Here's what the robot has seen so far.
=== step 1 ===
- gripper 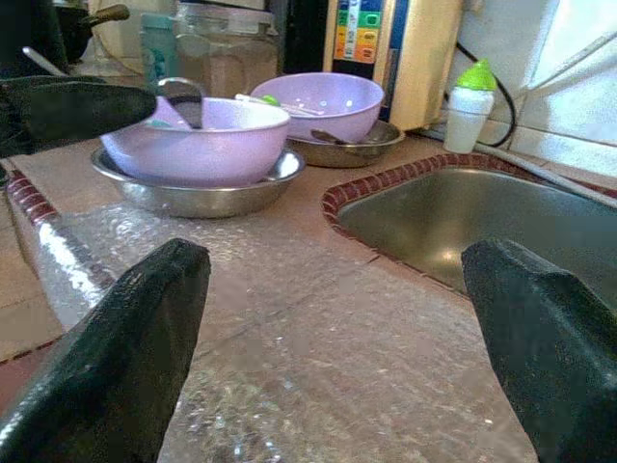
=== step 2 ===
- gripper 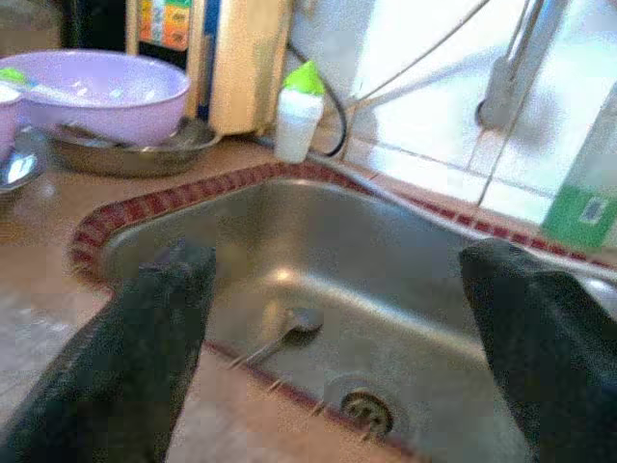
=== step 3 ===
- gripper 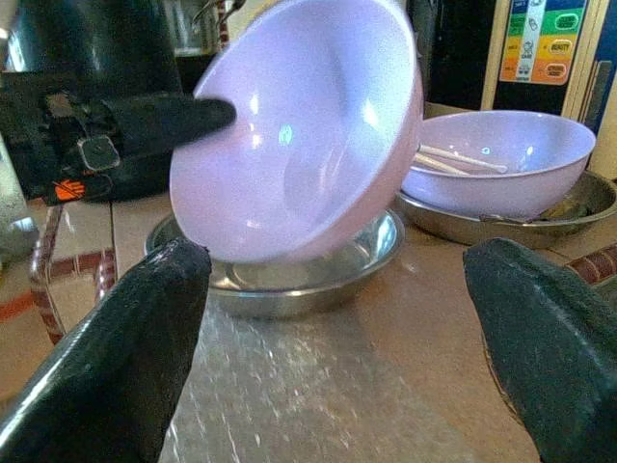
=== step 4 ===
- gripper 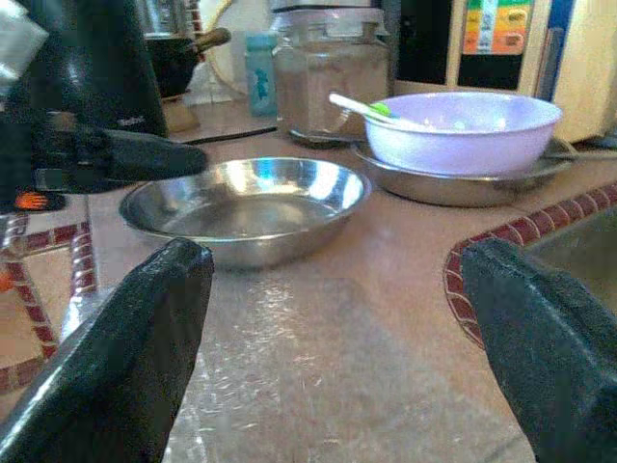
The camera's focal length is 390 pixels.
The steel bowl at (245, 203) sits 12.5 in from the camera.
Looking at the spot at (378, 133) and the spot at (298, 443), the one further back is the spot at (378, 133).
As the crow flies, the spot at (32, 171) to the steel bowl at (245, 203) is 6.0 in.
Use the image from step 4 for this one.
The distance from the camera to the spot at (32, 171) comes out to 7.6 in.
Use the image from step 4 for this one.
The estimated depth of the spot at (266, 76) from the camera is 25.3 in.
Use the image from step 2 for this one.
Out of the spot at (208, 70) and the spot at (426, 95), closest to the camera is the spot at (208, 70).
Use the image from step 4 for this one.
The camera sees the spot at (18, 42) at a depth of 8.1 in.
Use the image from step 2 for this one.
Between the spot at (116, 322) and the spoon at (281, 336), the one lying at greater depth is the spoon at (281, 336).
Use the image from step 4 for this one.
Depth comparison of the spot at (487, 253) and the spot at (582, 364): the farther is the spot at (487, 253).
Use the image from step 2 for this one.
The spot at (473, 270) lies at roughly 3.7 in from the camera.
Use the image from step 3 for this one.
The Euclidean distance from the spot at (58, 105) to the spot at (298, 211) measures 5.0 in.
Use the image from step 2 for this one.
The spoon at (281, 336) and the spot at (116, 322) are 15.0 in apart.
